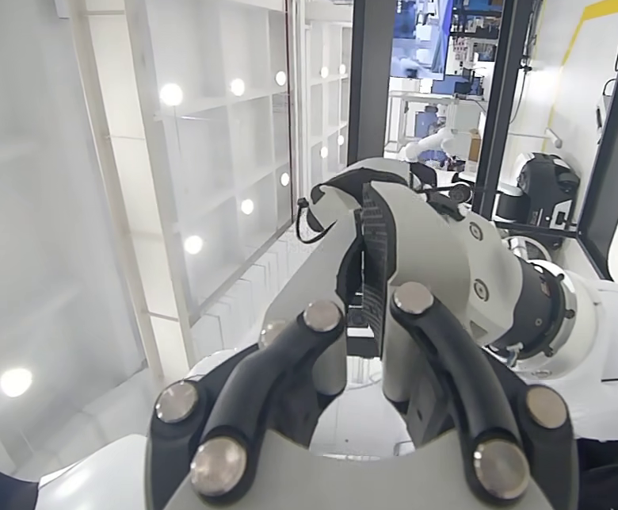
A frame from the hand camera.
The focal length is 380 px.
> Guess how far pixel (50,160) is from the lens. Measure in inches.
about 111.3 inches
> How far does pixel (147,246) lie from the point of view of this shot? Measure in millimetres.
about 3214 millimetres
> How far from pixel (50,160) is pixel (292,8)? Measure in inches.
about 111.0 inches
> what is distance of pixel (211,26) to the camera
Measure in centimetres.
about 353.7 centimetres
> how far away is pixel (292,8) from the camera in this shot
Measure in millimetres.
about 3962 millimetres
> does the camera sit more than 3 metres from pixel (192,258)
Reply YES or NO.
YES
